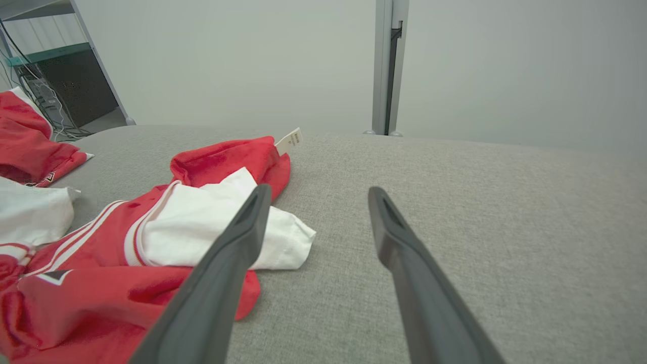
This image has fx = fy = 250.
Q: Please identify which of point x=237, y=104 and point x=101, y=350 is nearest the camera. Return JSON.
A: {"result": "point x=101, y=350"}
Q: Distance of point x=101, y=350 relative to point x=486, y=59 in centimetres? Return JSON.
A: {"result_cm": 69.5}
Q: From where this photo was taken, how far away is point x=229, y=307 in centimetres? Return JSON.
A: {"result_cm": 6.5}
